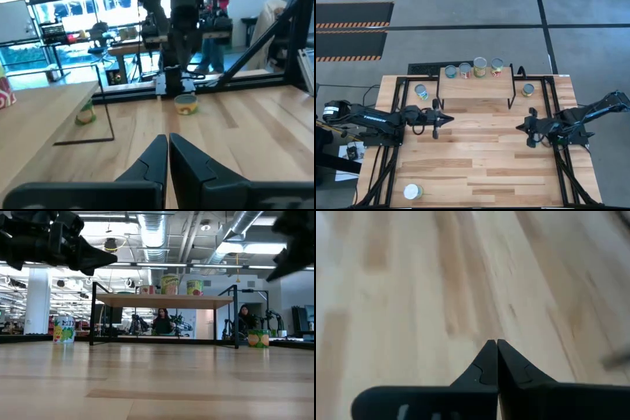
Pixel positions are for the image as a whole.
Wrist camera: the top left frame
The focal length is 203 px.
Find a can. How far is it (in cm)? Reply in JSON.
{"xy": [186, 104], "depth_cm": 53.3}
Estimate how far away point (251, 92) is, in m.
0.617
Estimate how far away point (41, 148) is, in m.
0.213
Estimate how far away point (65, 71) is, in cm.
351.4
